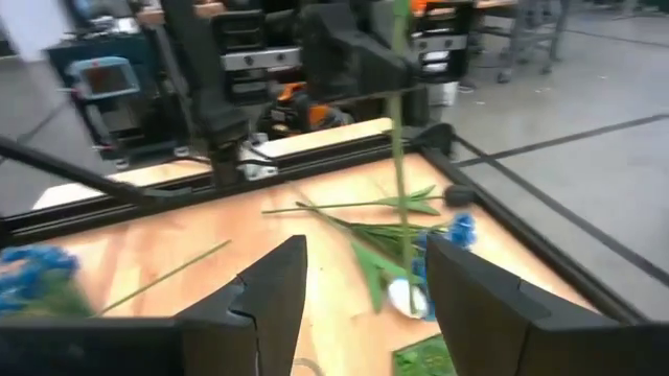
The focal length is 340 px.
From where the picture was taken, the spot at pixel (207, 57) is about 0.49 meters away.
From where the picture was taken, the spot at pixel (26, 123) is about 3.28 meters away.
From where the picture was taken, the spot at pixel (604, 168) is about 2.03 meters away.
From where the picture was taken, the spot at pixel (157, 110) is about 2.46 meters away.
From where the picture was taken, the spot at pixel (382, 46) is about 0.18 meters away.
